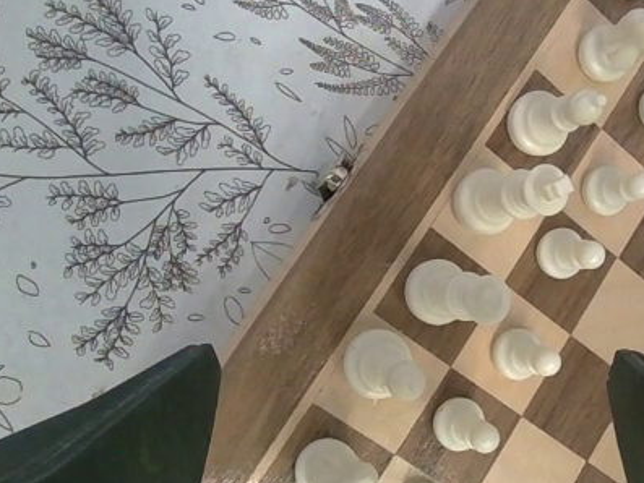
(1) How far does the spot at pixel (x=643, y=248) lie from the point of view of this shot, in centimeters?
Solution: I'd say 22.1 cm.
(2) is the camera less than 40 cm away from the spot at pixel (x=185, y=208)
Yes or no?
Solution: Yes.
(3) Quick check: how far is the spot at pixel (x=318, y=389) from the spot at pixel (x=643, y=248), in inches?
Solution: Somewhere around 4.6 in.
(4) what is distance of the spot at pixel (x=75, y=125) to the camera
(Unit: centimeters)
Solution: That's 20.9 cm.
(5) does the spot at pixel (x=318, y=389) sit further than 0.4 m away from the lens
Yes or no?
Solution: No.
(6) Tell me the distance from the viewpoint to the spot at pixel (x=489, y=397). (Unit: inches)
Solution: It's roughly 8.2 in from the lens.
